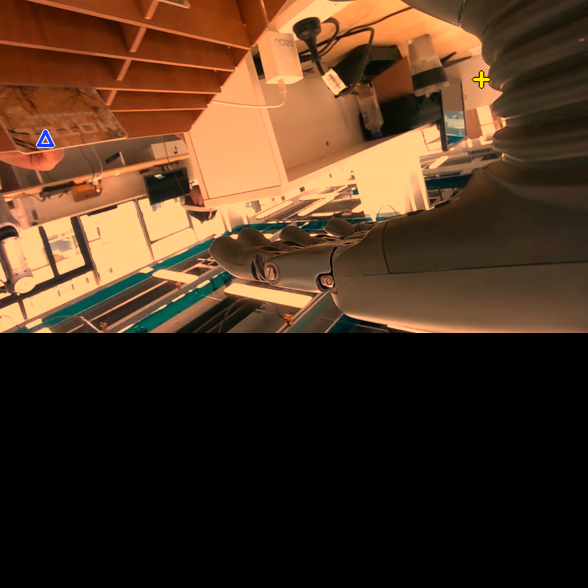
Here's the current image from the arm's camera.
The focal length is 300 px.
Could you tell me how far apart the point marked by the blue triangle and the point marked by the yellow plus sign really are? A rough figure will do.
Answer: About 1644mm
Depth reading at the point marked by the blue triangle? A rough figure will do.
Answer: About 154mm
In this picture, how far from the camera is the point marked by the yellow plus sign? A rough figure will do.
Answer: About 1389mm
